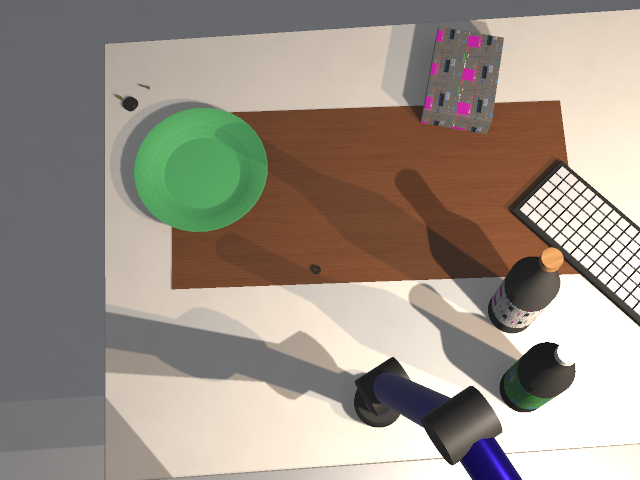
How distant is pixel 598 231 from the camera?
159.5 cm

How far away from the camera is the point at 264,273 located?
1.59 meters

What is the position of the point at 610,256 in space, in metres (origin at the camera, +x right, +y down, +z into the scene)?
(0.484, 0.028, 1.582)

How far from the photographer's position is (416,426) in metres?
1.51

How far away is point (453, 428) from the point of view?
3.265ft

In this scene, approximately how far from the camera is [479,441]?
1002mm

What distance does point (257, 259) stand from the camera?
160.0cm

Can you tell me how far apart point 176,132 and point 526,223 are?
62.4 centimetres

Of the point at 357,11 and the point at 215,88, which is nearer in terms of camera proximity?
the point at 215,88

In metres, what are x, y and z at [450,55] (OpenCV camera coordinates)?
(0.228, -0.322, 1.656)

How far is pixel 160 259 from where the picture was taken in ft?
5.25

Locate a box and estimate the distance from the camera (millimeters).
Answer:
(462, 80), 1641 millimeters

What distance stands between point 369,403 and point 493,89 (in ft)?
2.00

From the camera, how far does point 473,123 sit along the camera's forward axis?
5.379 ft

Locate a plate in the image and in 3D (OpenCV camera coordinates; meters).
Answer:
(200, 169), at (-0.207, -0.122, 1.646)

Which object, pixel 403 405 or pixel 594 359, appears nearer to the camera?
pixel 403 405

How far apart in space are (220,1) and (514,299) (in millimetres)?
1472

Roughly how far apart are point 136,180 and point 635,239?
0.85 m
